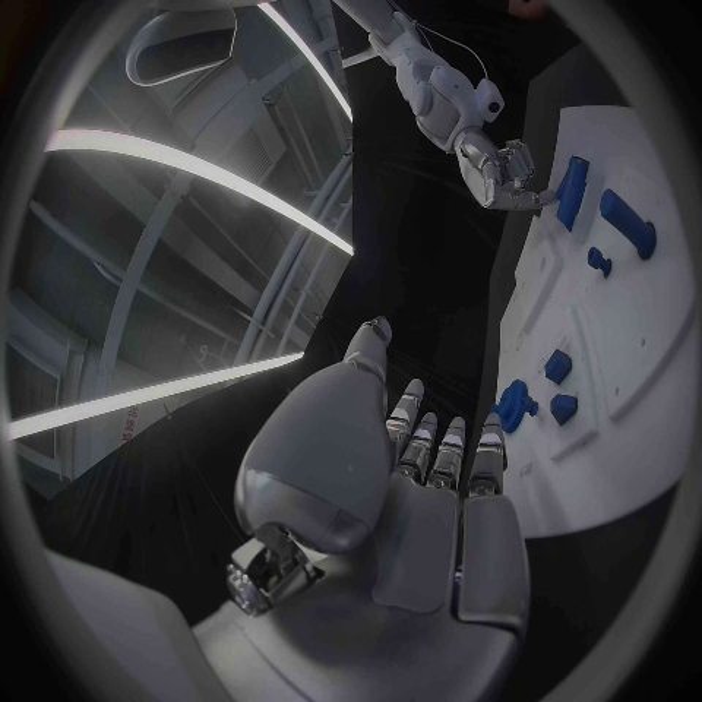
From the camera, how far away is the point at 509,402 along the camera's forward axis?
195 mm

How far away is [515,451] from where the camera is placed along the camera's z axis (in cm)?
17.1

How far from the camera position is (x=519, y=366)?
0.223 metres

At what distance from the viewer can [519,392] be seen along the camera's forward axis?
185 mm

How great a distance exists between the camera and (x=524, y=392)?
183mm

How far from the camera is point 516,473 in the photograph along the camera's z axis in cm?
15.2
